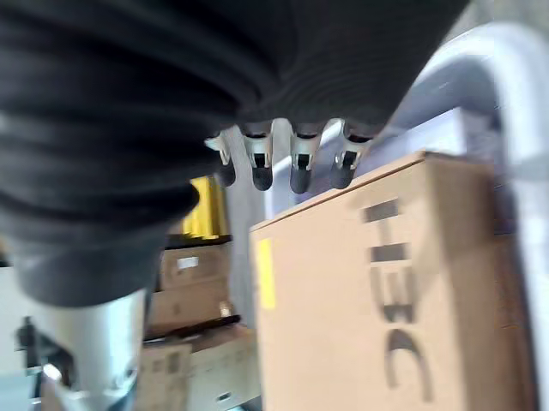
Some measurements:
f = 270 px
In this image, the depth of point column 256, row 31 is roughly 5.4 cm.
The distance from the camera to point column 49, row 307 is 9.6 cm.
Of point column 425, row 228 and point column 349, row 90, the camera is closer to point column 349, row 90.
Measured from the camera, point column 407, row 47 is 6.2 cm away.
